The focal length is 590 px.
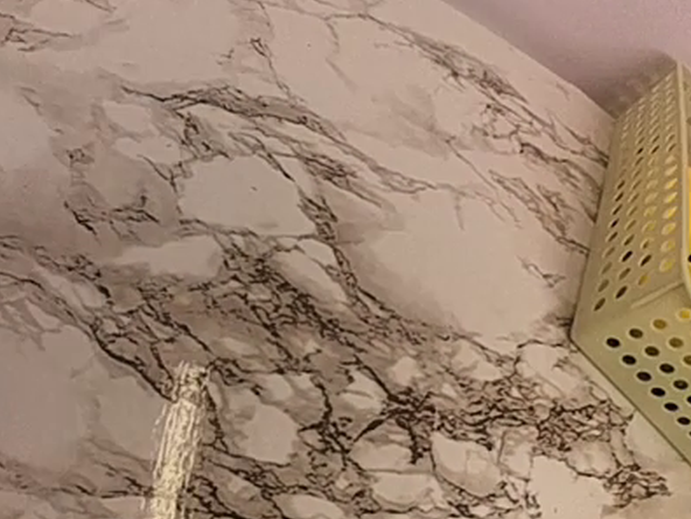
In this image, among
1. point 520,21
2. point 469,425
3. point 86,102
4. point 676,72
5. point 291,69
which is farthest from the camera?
point 520,21

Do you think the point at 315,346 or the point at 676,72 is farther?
the point at 676,72

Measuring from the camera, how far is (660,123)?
0.37 metres

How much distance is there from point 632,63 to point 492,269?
28.1 cm

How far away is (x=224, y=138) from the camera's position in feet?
0.82

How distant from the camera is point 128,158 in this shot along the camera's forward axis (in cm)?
22.2

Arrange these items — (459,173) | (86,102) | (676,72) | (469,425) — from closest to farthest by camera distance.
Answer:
(86,102) → (469,425) → (459,173) → (676,72)

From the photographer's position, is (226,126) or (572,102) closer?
(226,126)

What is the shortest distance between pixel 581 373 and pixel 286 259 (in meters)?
0.17

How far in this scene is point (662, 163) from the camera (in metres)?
0.33

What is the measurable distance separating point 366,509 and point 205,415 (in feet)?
0.23

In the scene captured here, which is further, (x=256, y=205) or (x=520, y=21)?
(x=520, y=21)

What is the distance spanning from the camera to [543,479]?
252 millimetres

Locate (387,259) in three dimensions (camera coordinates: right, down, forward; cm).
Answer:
(1.9, 0.0, 26.4)

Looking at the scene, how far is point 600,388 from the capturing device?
0.30 meters

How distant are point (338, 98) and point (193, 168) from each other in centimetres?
9.7

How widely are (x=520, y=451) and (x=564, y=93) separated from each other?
1.002ft

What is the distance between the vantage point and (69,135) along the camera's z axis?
0.702 feet

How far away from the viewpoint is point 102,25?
24.7cm

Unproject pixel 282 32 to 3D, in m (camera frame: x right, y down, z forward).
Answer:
(-0.033, -0.123, 0.303)

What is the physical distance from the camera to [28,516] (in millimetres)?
148

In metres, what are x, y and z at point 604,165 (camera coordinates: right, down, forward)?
(0.197, -0.076, 0.420)

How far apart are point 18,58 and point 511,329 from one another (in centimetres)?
26.2
